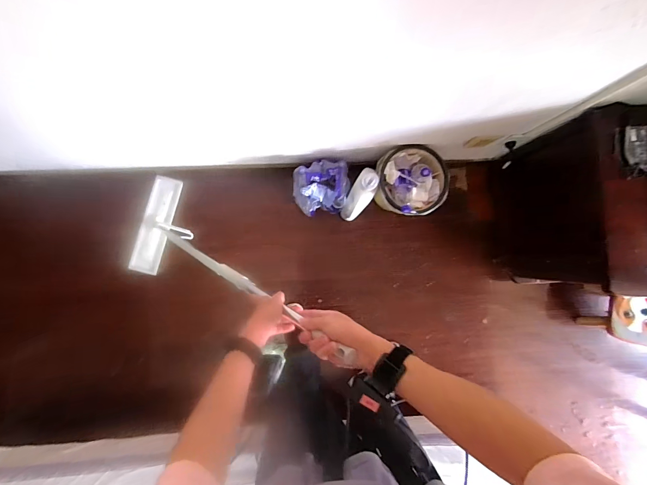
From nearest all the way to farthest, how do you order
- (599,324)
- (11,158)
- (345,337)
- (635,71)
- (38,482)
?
(345,337) → (635,71) → (38,482) → (599,324) → (11,158)

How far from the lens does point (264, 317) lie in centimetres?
56.6

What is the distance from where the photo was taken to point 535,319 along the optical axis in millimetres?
1614

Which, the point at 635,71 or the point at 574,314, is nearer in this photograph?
the point at 635,71

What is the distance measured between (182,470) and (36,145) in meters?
1.90

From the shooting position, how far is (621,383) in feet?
5.71

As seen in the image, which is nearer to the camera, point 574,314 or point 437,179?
point 437,179

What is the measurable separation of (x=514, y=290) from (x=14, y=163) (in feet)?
8.32

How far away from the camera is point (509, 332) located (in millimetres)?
1715

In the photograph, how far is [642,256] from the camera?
92.9 cm

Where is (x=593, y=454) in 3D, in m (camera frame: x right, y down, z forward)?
(1.234, 0.974, 1.543)

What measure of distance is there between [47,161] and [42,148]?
6.3 cm

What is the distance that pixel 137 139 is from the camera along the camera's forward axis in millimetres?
1512

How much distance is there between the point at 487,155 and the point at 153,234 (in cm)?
134.7

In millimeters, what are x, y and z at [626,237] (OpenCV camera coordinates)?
(807, -14, 906)

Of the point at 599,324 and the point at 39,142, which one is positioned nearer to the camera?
the point at 599,324

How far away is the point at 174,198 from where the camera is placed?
1.34m

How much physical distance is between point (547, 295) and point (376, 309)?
31.39 inches

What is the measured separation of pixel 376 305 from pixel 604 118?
3.232 feet

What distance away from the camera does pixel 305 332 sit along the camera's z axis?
542 mm

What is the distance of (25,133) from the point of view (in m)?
1.46

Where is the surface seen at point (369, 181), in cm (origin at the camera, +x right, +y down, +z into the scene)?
(16.1, -21.6, 117.8)

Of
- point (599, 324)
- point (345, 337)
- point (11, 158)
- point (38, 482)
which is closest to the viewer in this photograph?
point (345, 337)
